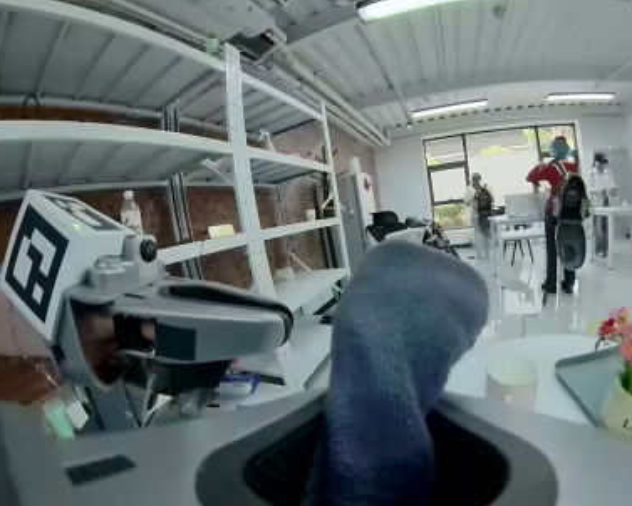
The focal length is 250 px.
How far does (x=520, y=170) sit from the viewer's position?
3.684 metres

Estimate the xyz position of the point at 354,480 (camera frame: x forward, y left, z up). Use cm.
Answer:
(6.5, -0.9, -7.4)

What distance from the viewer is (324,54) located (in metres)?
2.431

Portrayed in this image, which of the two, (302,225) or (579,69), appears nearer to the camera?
(302,225)

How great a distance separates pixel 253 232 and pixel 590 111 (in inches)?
227.27

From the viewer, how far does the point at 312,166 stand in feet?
5.756

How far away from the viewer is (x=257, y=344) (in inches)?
5.45

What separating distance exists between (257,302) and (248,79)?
147.3 cm

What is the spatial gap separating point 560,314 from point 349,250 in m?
2.189

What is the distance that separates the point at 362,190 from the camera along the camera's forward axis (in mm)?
2759

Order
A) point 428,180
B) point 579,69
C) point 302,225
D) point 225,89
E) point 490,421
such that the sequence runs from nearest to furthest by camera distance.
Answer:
1. point 490,421
2. point 225,89
3. point 302,225
4. point 579,69
5. point 428,180

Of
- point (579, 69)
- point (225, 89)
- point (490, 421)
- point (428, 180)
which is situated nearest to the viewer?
point (490, 421)

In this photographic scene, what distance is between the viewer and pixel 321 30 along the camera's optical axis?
1.710m

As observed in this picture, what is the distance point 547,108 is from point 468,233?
293.7 cm

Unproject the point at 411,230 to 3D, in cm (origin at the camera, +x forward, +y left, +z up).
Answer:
(191.7, -75.5, 18.7)

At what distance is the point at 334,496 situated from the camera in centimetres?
6.7

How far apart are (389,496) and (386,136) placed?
5.484m

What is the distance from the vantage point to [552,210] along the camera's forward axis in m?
1.589

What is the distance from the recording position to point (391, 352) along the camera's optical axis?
7.4 cm

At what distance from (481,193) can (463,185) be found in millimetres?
1323

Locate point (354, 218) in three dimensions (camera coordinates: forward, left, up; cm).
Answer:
(273.8, -41.3, 37.9)

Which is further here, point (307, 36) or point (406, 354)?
point (307, 36)

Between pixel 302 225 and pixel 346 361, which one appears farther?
pixel 302 225
